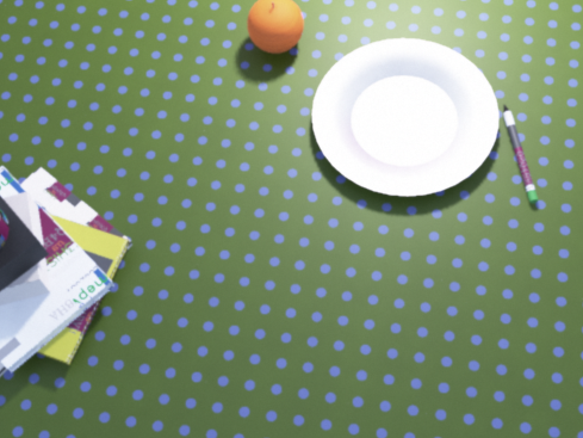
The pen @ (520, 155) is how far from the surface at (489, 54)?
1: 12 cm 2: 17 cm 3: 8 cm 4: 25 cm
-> 2
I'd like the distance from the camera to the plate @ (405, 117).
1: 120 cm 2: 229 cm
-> 1
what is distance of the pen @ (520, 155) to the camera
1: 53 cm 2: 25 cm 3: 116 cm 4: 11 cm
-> 3
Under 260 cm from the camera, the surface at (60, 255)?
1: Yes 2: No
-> 1
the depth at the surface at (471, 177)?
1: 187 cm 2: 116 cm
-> 2
